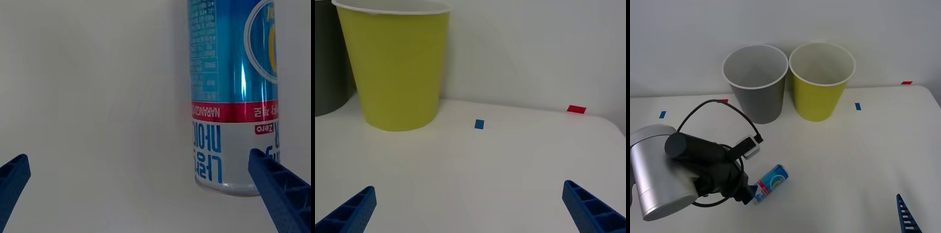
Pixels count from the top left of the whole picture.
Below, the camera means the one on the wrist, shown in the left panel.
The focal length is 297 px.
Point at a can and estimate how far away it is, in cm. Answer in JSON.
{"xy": [233, 82], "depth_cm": 16.5}
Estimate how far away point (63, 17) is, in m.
0.23
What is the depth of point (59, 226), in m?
0.22
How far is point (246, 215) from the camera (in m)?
0.20
